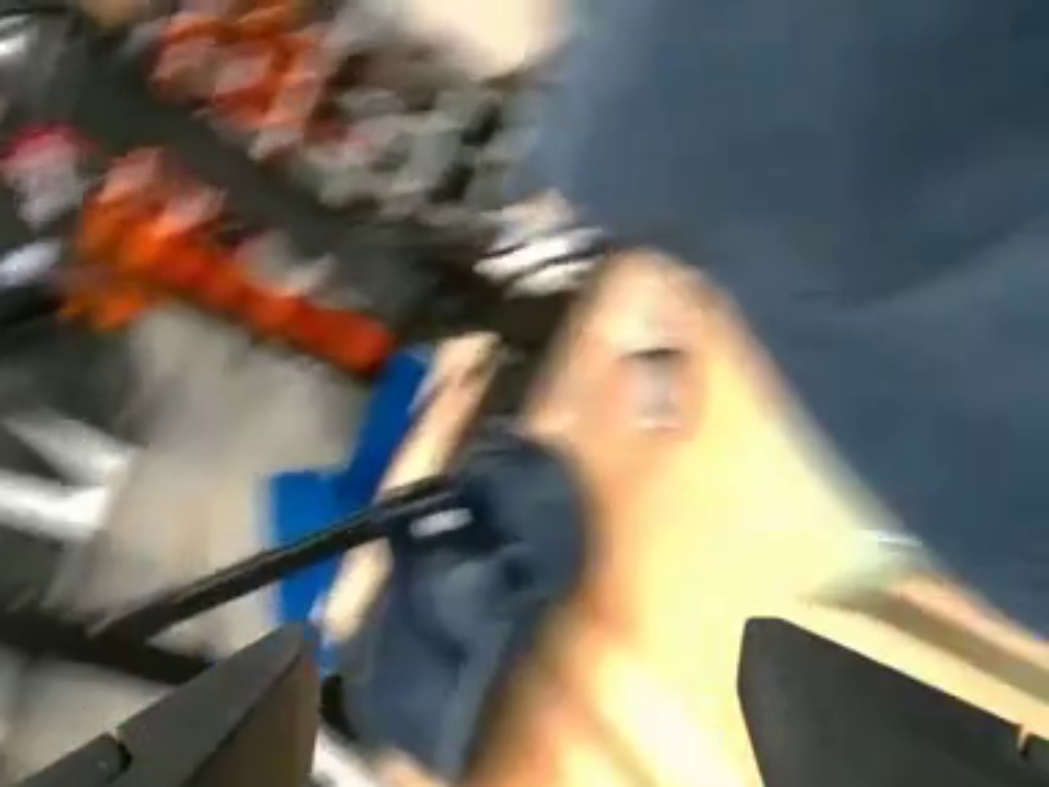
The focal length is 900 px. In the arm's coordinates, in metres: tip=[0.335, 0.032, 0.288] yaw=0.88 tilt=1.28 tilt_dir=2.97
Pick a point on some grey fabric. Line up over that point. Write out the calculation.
Grey fabric: pixel (984, 191)
Where the gripper would land: right of the image
Error right in the image ≈ 0.044 m (as if seen from straight overhead; perspective puts the point's pixel left of the landing spot)
Error up in the image ≈ 0.100 m
Image right, in the arm's axes = (cos(yaw), sin(yaw)) = (cos(0.88), sin(0.88)) = (0.637, 0.771)
Image up, in the arm's axes = (-sin(yaw), cos(yaw)) = (-0.771, 0.637)
Move = error right * image right + error up * image up = 0.044 * (0.637, 0.771) + 0.100 * (-0.771, 0.637) = (-0.049, 0.098) m
Goal = tip + move = (0.335, 0.032) + (-0.049, 0.098) = (0.286, 0.130) m
Distance to move = sqrt((-0.049)^2 + 0.098^2) = 0.110 m
Lined up to begin with (within 0.02 m)? 0.110 >= 0.02, so no
